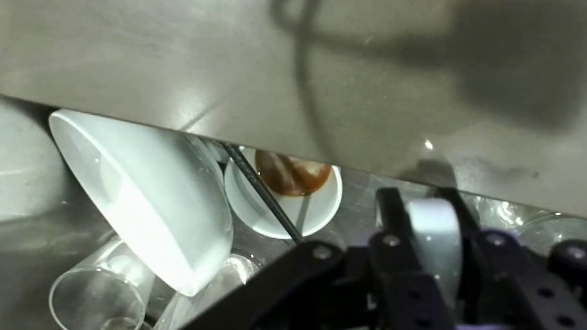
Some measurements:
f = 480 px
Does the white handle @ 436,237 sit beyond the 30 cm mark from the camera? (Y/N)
N.

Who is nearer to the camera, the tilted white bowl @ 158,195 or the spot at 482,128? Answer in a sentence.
In this photo, of the tilted white bowl @ 158,195 and the spot at 482,128, the one closer to the camera is the spot at 482,128.

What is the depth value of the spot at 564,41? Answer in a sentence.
The distance between the lens and the spot at 564,41 is 19 cm.

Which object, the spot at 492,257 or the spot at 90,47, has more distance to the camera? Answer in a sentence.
Depth comparison of the spot at 492,257 and the spot at 90,47: the farther is the spot at 90,47.

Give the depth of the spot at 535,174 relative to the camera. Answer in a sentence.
The depth of the spot at 535,174 is 21 cm.

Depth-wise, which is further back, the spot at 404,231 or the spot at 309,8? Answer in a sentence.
Ranking the spot at 404,231 and the spot at 309,8 by depth, the farther comes out as the spot at 309,8.

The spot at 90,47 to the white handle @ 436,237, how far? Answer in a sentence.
Going straight from the spot at 90,47 to the white handle @ 436,237 covers 17 cm.

